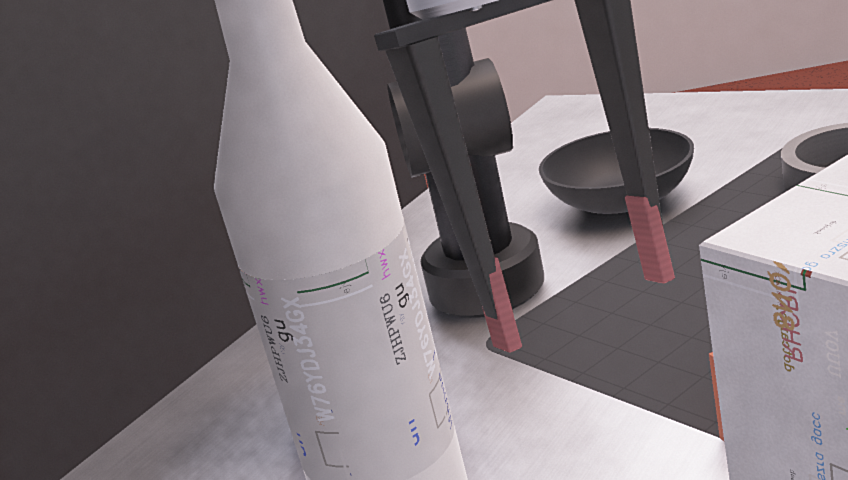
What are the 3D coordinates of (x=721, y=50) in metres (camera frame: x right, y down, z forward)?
(0.888, -0.566, 3.282)

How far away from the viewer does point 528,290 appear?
2.326 ft

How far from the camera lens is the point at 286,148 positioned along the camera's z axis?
440 millimetres

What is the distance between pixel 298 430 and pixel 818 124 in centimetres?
56.0

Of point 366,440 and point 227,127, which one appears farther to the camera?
point 366,440

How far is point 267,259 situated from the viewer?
45.7cm

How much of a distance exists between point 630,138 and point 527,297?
1.049 feet

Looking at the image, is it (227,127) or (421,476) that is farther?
(421,476)

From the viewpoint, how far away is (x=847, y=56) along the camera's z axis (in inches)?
128.43

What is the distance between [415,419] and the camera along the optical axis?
1.622 ft

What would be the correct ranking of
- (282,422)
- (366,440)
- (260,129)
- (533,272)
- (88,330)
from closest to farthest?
(260,129) → (366,440) → (282,422) → (533,272) → (88,330)

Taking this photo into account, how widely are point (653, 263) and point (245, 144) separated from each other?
0.169 m

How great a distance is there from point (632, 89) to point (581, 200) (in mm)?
394

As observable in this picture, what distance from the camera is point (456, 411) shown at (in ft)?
2.021

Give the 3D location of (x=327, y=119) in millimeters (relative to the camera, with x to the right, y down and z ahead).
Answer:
(-39, -49, 446)

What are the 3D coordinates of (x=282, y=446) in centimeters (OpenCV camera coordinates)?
(-8.0, 11.7, 62.2)

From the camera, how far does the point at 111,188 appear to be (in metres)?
0.885

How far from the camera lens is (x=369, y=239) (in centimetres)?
45.9

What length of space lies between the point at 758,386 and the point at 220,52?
2.580 ft

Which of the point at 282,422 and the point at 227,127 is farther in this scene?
the point at 282,422

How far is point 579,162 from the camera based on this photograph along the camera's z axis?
86.3 centimetres

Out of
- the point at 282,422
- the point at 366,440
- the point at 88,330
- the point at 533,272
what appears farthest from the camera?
the point at 88,330

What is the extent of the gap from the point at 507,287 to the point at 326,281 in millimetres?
261
